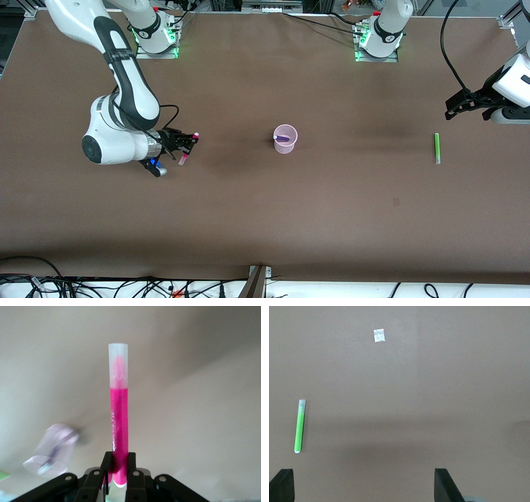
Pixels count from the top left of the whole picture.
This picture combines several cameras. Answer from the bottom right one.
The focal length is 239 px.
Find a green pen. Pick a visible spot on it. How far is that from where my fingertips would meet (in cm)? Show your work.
Where the fingertips would meet: pixel (364, 473), depth ≈ 16.4 cm
Green pen: pixel (300, 425), depth ≈ 58.4 cm
Ahead = object depth - fingertip depth = 58.4 - 16.4 = 42.0 cm
Right of the fingertips ≈ -18.5 cm
Down from the fingertips ≈ 4.2 cm
Total distance = √(ahead² + right² + down²) = √(42.0² + (-18.5)² + 4.2²) = 46.1 cm
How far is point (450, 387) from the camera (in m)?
0.57
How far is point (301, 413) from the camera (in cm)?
58.2
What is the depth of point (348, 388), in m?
0.58
